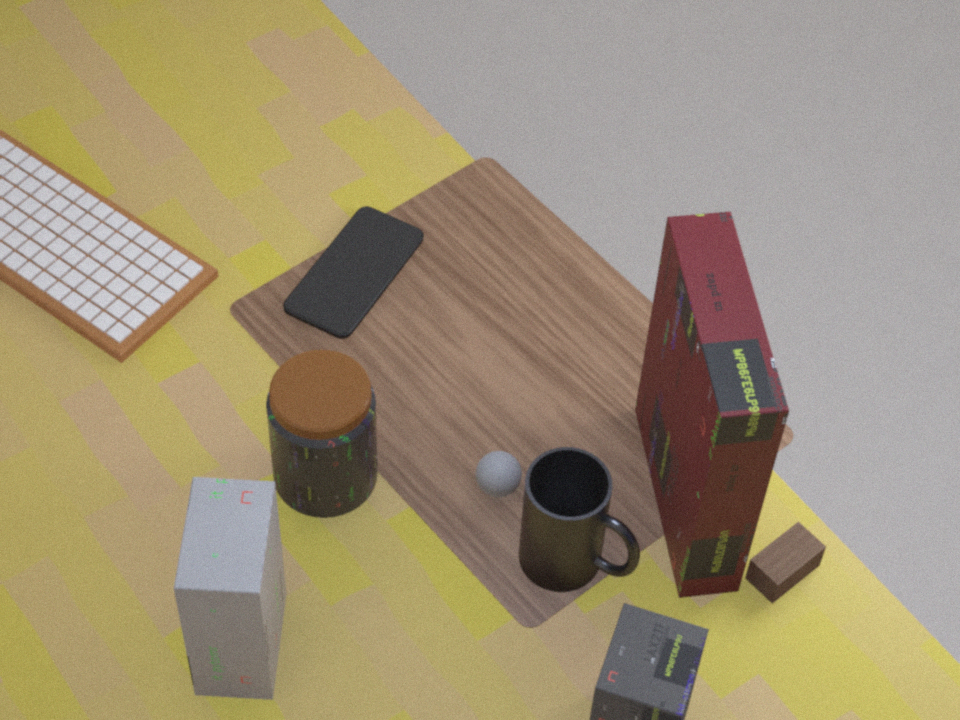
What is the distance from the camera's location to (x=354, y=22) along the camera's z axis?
2835mm

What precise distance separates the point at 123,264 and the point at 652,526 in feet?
1.80

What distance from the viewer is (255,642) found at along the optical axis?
141.5 centimetres

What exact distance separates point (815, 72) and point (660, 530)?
1.38 metres

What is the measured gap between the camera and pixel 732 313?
4.613 feet

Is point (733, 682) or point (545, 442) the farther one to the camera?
point (545, 442)

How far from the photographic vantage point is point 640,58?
2808mm

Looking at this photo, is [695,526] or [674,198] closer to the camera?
[695,526]

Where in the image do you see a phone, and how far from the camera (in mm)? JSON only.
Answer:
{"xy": [353, 272], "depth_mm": 1747}

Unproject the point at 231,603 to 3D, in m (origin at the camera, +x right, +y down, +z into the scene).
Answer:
(-0.182, 0.178, 1.369)

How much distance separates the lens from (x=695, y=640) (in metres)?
1.39

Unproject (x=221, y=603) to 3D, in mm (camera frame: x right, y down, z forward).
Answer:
(-190, 179, 1370)

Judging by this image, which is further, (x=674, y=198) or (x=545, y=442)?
(x=674, y=198)

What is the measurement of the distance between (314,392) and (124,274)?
0.31 m

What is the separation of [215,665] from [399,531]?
217 mm

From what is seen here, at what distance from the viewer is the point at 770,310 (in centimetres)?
252.3

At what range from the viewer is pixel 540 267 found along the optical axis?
176.9 centimetres

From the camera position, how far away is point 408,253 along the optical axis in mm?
1764
